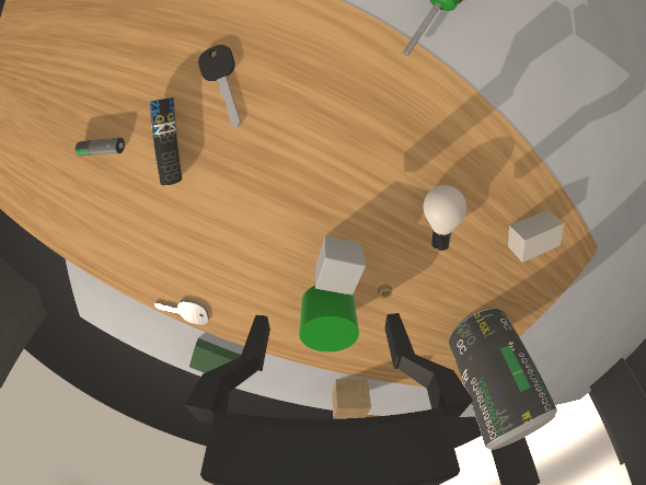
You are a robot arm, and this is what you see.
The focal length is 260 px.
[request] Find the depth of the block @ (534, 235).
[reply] It's roughly 14.4 cm from the lens.
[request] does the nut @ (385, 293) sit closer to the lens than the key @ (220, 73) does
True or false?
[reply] false
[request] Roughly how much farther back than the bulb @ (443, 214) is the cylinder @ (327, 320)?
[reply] It's 3.2 cm farther away.
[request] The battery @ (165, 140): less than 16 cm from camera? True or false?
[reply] true
